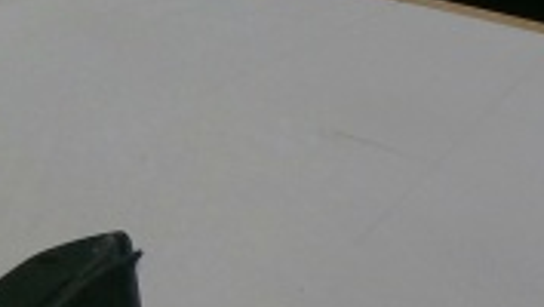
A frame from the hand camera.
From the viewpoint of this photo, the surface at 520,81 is 13.9 in away.
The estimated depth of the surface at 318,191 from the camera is 9.9 in.
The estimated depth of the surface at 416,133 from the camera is 11.7 in.
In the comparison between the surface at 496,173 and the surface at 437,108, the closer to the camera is the surface at 496,173.
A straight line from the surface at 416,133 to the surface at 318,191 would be 2.7 in long.
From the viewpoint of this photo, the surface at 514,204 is 9.6 in away.
